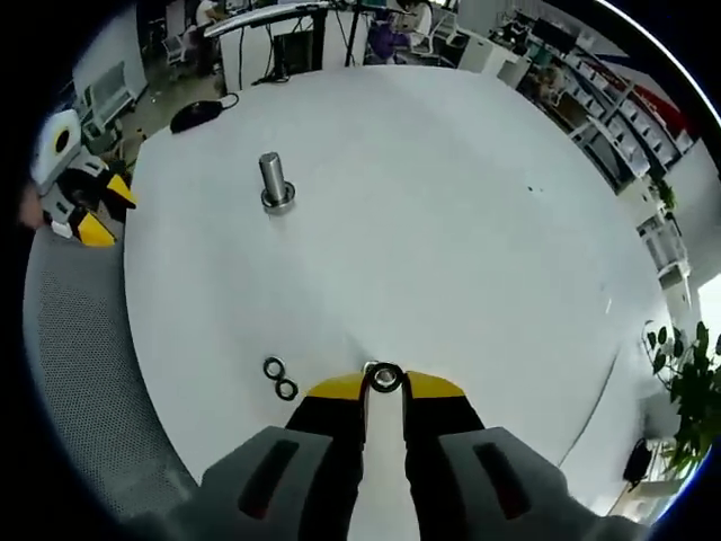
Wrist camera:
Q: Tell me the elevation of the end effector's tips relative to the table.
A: Approx. 67mm.
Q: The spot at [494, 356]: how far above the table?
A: Approx. 0mm.
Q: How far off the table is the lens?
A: Approx. 202mm.
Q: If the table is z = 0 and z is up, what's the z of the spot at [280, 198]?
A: Approx. 20mm.
